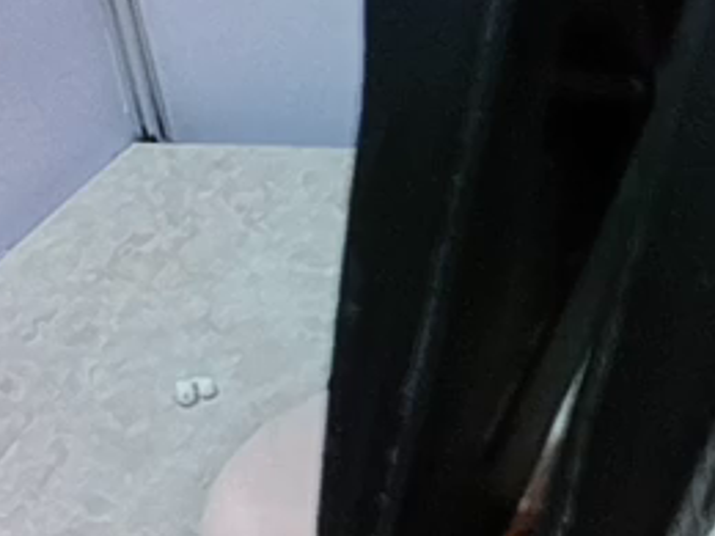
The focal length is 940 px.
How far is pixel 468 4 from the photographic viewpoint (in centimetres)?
5.2

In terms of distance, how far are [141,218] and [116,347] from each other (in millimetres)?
198

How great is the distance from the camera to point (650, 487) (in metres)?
0.047

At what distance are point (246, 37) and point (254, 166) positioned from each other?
0.502 feet

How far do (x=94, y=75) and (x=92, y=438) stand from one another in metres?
0.505

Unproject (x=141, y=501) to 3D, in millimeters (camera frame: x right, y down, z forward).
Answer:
(-134, 141, 551)

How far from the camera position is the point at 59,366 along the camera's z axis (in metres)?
0.681

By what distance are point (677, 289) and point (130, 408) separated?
24.22 inches

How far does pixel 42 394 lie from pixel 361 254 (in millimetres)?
653

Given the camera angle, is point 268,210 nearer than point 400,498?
No

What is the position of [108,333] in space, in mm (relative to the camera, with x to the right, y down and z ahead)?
(-192, 51, 707)

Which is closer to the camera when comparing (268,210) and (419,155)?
(419,155)

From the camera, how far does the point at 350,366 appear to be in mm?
54

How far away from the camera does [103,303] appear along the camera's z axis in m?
0.748

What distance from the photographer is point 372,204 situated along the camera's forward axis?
0.054 metres

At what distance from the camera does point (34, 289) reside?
2.578 feet

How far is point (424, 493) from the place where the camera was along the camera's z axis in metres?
0.054

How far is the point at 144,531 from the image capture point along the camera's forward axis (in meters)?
0.529

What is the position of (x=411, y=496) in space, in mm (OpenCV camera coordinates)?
(3, 13, 53)

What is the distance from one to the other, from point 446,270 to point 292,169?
849 millimetres
